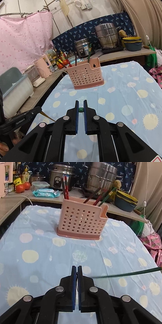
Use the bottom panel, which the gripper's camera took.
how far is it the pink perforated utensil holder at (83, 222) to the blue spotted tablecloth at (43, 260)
Approximately 19.3 cm.
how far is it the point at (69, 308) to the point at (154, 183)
Approximately 153.6 cm.
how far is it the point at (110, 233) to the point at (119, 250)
Approximately 12.4 cm.
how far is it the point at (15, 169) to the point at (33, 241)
Approximately 103.6 cm.
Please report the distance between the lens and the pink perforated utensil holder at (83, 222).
37.3 cm.
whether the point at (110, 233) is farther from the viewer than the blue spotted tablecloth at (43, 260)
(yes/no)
Yes.
